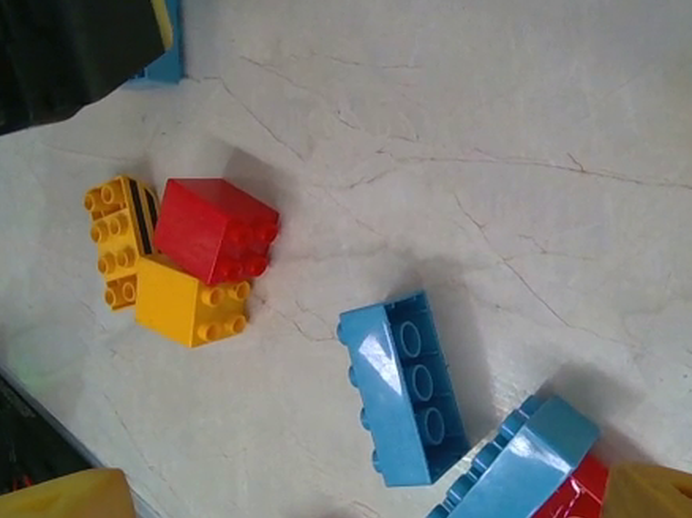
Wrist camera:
Q1. Is the blue brick near [411, 416] to the right of the small yellow lego near [193, 313] or to the left of it, in the image?
A1. Right

Q2. For moving the blue brick near [411, 416] to the small yellow lego near [193, 313], state the direction in the image: up or down.
A2. Up

